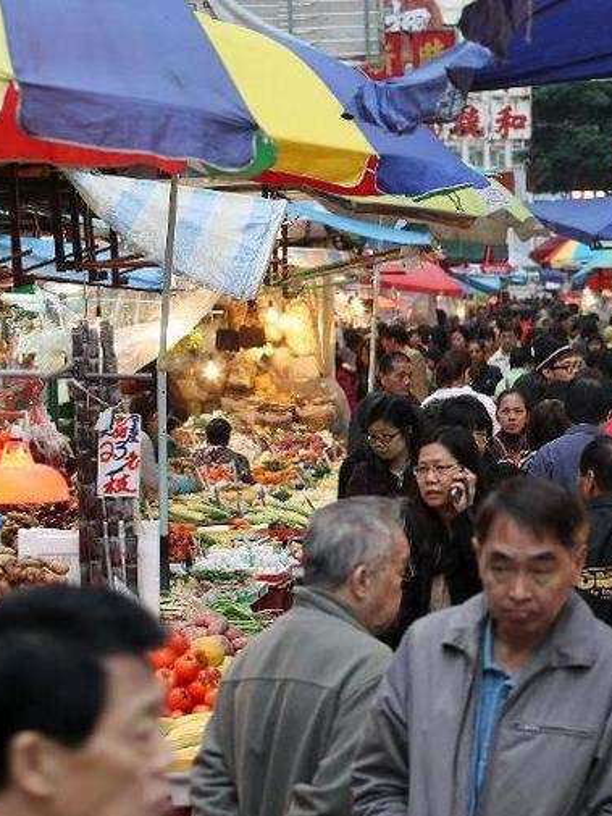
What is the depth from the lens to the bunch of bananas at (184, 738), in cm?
594.3
